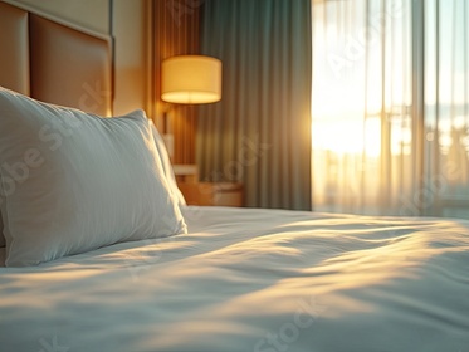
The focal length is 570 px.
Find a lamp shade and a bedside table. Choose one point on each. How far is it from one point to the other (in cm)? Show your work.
Lamp shade: pixel (190, 79), depth: about 349.4 cm
Bedside table: pixel (213, 192), depth: about 348.5 cm
Gap in the image plane: about 70.5 cm
Depth gap = 349.4 - 348.5 = 0.9 cm
Distance = sqrt(gap in the image plane^2 + depth gap^2) = sqrt(70.5^2 + 0.9^2) = 70.5 cm
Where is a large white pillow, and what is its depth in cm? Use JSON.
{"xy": [69, 175], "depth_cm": 153.1}
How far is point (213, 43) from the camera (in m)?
4.347
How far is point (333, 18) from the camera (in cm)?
401.7
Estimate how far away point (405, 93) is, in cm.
379.1
